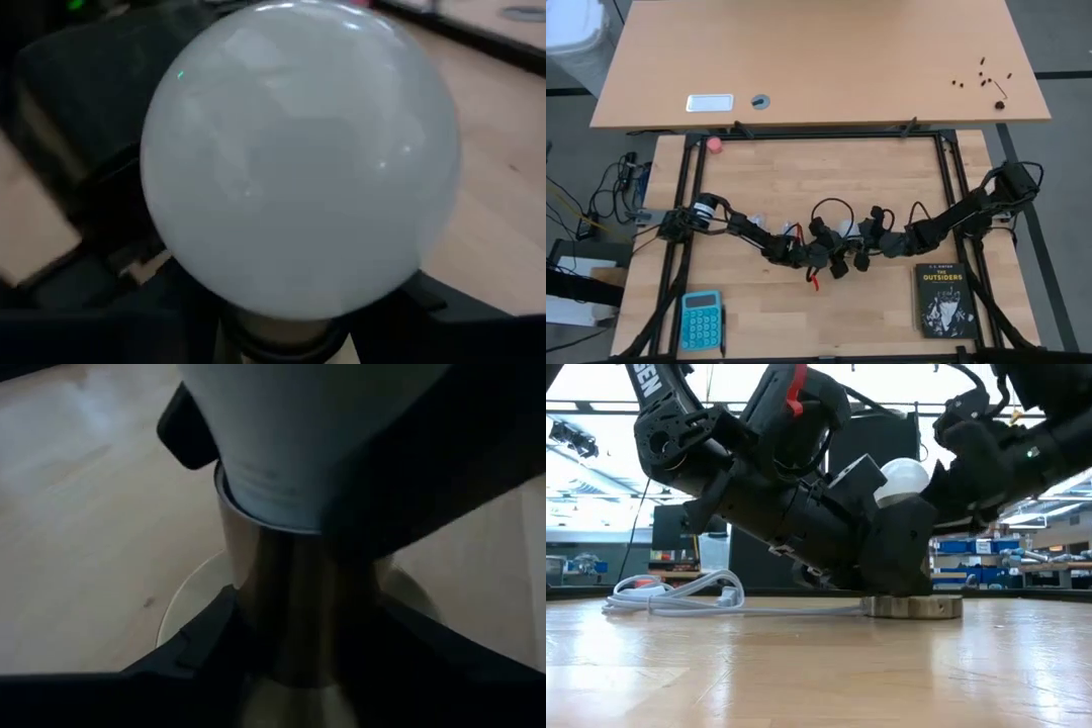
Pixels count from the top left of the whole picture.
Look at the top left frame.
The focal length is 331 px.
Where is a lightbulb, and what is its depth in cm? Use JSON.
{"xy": [300, 161], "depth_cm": 5.6}
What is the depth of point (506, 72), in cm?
37.3
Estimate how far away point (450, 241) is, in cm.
20.9
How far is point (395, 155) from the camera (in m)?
0.057
